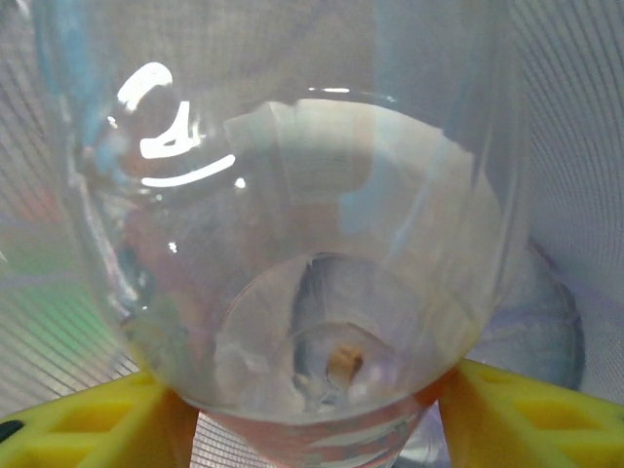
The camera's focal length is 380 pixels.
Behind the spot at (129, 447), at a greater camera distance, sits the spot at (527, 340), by 23 centimetres.
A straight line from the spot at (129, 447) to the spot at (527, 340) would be 30 centimetres long.
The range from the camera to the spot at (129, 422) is 6 centimetres.
